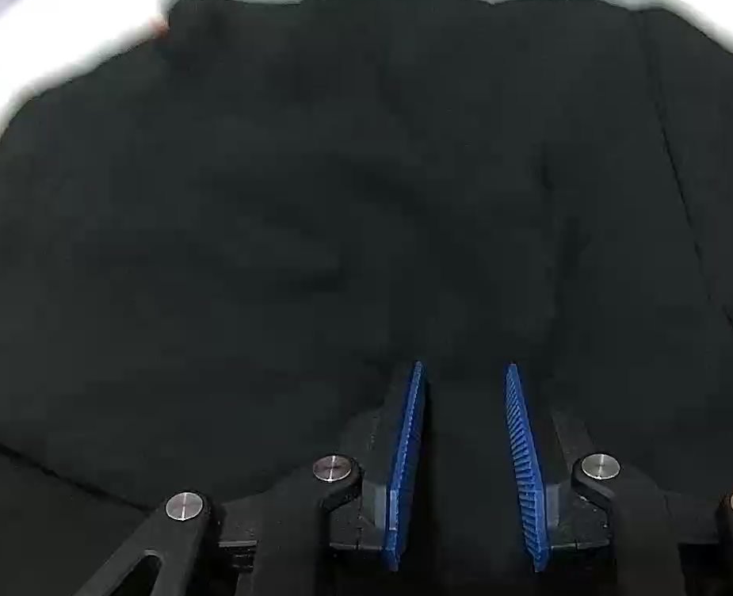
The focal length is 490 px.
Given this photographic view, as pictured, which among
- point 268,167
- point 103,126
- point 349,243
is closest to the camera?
point 349,243

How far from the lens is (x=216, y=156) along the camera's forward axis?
178mm

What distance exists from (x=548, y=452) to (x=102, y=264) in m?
0.160

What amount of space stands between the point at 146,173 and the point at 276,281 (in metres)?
0.091

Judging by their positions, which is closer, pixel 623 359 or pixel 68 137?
pixel 623 359

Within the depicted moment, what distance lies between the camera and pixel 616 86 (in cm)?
14.1

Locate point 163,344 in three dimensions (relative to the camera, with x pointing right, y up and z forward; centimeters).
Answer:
(-6.2, -1.5, 14.0)

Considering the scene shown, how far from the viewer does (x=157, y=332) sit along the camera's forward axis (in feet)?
0.469

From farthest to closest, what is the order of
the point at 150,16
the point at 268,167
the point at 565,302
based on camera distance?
the point at 150,16, the point at 268,167, the point at 565,302

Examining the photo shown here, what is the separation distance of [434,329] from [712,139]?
10.9cm

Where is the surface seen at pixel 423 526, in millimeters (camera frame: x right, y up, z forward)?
(10, -49, 97)

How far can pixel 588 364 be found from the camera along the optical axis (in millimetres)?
108

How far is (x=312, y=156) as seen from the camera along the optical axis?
163 millimetres

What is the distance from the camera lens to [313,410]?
0.398ft

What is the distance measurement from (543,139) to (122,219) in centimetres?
15.8

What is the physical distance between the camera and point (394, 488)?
0.075m

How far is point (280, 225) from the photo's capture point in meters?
0.154

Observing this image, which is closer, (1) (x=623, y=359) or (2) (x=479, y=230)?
(1) (x=623, y=359)

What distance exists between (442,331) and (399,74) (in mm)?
108

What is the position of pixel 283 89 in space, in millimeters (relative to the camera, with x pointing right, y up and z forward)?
(-38, 87, 194)

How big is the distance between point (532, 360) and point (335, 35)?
0.171 m

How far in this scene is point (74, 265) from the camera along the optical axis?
0.547 ft

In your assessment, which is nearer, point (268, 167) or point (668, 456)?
point (668, 456)
